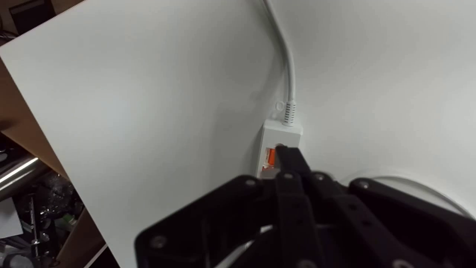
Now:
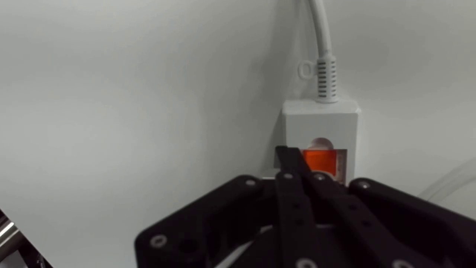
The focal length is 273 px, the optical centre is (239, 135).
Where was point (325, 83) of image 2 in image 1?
[288, 115]
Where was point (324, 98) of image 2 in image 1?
[286, 123]
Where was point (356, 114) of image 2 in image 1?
[300, 135]
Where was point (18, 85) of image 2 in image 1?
[96, 76]
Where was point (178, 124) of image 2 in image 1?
[198, 121]
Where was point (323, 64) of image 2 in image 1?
[289, 105]
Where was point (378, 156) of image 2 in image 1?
[312, 161]
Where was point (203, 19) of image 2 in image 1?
[227, 64]
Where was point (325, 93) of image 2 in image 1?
[287, 120]
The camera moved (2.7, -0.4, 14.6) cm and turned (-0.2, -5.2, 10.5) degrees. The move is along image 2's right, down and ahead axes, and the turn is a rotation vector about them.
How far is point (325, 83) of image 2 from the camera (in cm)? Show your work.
Match in image 1: (288, 115)
Lens distortion: small
Corrected for the turn = (288, 115) rotated by (0.2, 5.2, -10.5) degrees = (309, 103)
Parallax in y = 103 − 83 = 20 px
Pixels from centre = 103 − 135 = -32 px
Depth = (focal length × move down − pixels from centre × move ahead) / parallax = (273 × (-0.4) − (-32) × 14.6) / 20 = (-109.2 − (-467.2)) / 20 = 358 / 20 = 17.9 cm
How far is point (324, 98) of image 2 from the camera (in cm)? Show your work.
Match in image 1: (286, 123)
Lens distortion: small
Corrected for the turn = (286, 123) rotated by (0.2, 5.2, -10.5) degrees = (309, 111)
Parallax in x = 309 − 324 = -15 px
Pixels from centre = 309 − 239 = 70 px
Depth = (focal length × move right − pixels from centre × move ahead) / parallax = (273 × 2.7 − 70 × 14.6) / (-15) = (737.1 − 1022) / (-15) = -284.9 / (-15) = 19.0 cm
